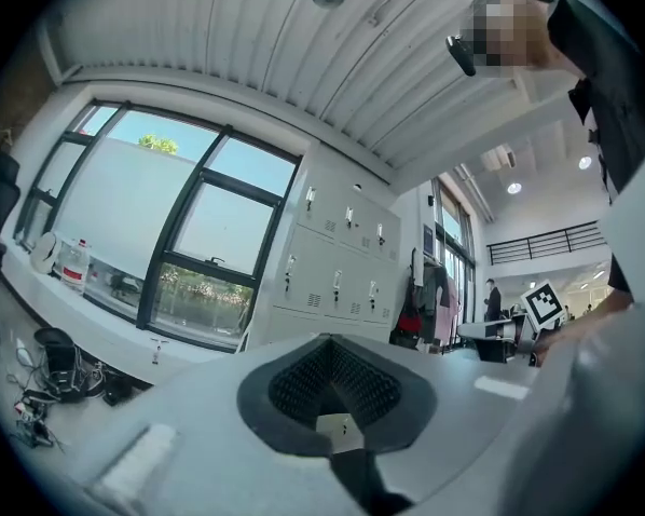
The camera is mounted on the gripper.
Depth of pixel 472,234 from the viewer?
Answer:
~176.5 in
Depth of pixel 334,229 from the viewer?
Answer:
~38.4 in
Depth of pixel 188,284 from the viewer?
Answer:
~45.9 in
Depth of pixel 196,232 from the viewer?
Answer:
~48.4 in
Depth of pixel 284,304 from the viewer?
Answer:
~30.5 in
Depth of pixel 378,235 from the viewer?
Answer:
~45.2 in
